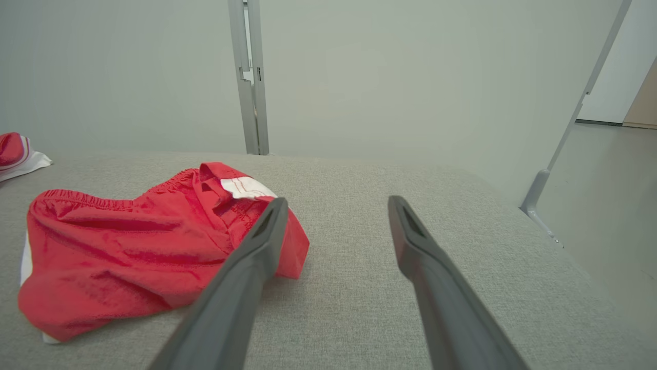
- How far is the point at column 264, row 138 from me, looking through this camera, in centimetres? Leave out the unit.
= 82
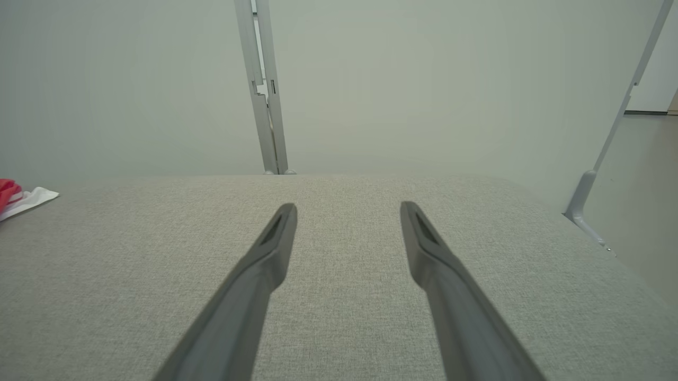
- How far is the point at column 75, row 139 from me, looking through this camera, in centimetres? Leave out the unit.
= 78
